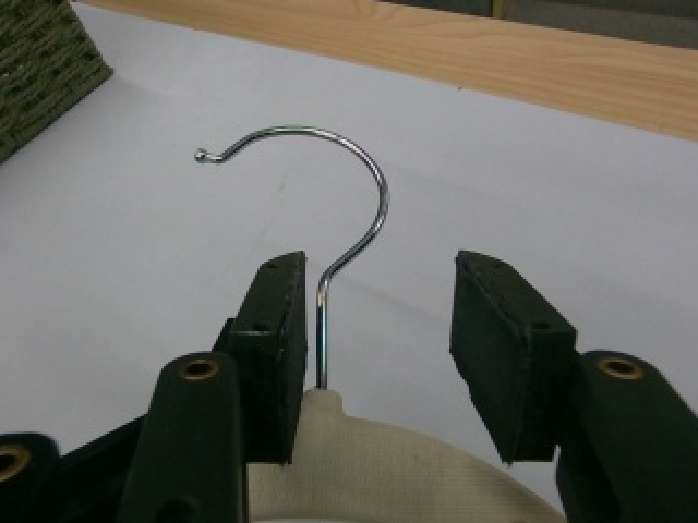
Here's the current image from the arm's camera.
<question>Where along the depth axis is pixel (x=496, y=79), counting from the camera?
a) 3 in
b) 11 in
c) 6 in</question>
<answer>b)</answer>
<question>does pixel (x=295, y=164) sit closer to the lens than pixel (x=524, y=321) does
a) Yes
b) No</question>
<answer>b)</answer>
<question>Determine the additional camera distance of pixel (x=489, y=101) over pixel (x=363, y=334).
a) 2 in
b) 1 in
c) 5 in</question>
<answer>a)</answer>
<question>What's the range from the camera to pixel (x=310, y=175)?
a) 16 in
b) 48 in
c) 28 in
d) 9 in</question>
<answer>d)</answer>
